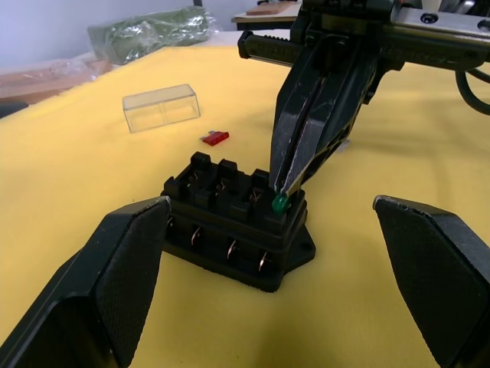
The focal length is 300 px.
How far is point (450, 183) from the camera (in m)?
0.166
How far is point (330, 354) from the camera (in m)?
0.099
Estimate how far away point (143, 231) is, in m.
0.079
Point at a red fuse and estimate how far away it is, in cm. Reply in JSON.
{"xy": [215, 137], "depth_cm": 24.2}
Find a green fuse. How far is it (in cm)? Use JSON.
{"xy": [281, 201], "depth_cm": 12.3}
